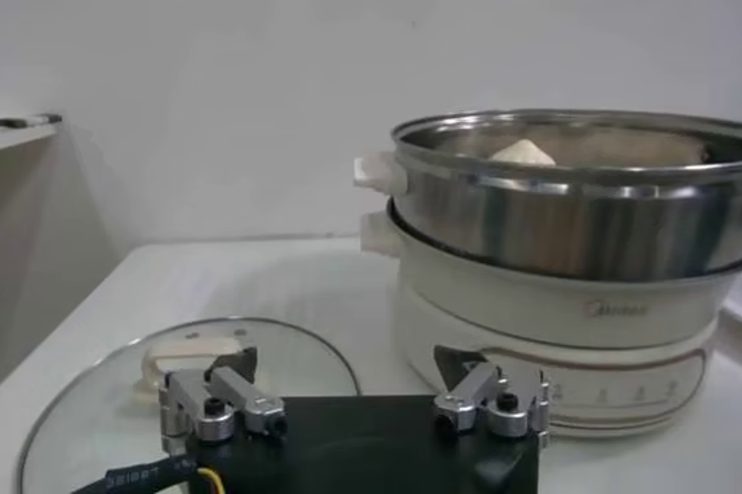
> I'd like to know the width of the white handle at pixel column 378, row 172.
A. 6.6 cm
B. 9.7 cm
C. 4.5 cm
C
